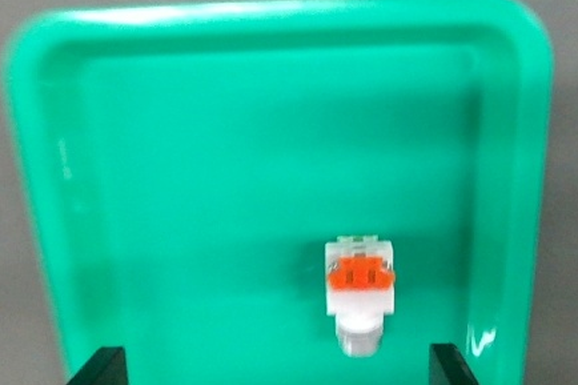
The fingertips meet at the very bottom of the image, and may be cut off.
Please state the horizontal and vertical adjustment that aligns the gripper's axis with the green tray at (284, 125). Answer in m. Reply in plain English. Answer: Go 0.006 m left and 0.083 m up.
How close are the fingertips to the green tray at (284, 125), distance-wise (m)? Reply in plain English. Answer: It's 0.150 m.
